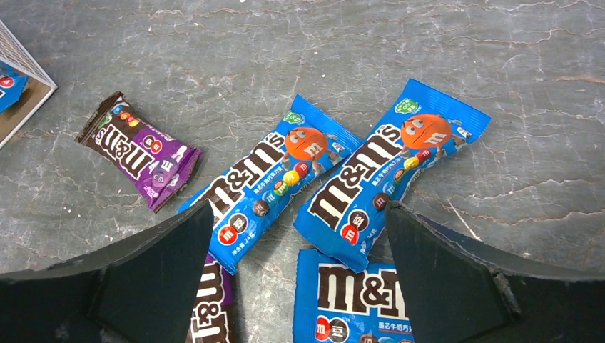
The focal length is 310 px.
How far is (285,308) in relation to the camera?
210 mm

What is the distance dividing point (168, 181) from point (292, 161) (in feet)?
0.356

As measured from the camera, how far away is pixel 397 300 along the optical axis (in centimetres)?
17.3

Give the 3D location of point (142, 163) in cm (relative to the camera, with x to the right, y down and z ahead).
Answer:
(-13.2, -0.8, 25.6)

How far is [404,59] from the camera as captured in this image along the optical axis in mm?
247

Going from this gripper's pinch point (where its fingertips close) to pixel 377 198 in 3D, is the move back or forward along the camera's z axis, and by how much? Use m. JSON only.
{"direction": "forward", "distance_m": 0.038}

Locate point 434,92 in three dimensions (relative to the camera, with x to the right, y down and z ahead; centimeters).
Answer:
(9.2, -5.5, 21.2)

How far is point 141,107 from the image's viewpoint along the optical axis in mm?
303

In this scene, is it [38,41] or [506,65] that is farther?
[38,41]

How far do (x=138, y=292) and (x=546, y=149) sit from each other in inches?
9.49

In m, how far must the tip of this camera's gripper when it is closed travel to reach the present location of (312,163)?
0.073

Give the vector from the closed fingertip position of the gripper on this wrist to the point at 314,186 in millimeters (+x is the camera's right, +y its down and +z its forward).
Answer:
(11, -7, 81)

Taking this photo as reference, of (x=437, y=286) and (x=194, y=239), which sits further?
(x=194, y=239)

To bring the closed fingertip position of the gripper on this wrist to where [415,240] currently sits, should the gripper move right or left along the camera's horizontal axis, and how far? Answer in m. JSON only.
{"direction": "right", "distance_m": 0.043}

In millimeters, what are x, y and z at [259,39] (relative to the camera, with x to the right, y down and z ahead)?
(-40, -126, 292)

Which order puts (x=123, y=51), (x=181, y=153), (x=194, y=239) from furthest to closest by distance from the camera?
(x=123, y=51) → (x=181, y=153) → (x=194, y=239)

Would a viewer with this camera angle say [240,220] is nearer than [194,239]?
No

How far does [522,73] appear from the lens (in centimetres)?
22.0

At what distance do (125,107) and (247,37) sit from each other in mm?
132

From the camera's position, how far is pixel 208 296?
0.204 meters

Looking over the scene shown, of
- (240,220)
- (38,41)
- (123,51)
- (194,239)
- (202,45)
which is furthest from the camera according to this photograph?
(38,41)

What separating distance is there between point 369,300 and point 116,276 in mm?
142

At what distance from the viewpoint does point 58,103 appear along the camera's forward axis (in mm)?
337

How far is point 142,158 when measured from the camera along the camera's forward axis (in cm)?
25.7

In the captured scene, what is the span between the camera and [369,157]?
20.3 centimetres

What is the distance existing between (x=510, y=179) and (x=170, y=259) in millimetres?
207

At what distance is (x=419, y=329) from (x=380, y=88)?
0.184 m
